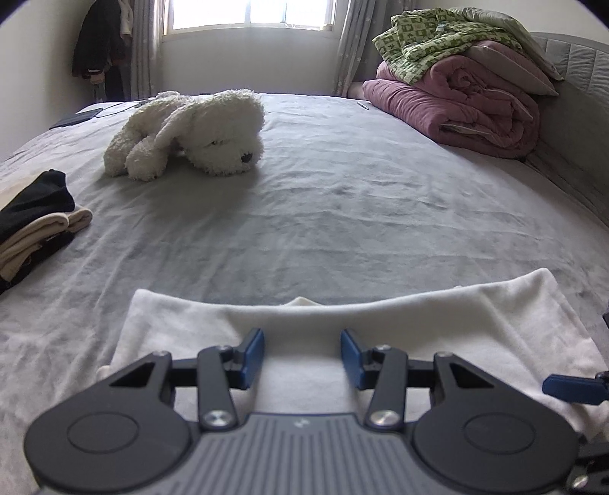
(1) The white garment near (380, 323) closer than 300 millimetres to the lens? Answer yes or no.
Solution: Yes.
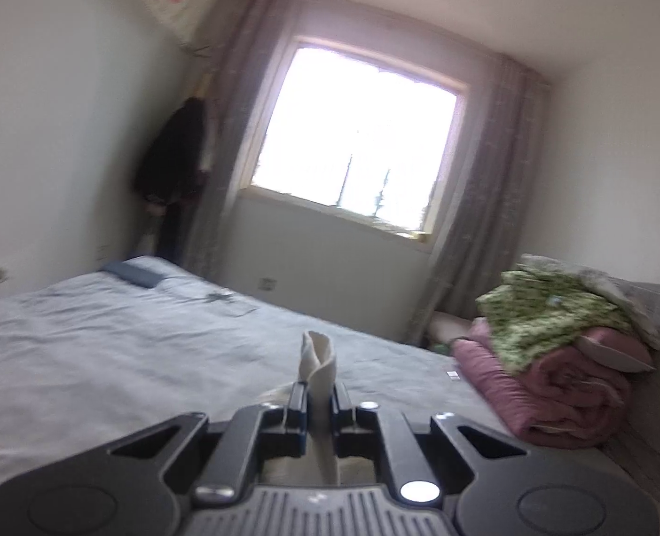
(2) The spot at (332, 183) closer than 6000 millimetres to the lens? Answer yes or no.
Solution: Yes.
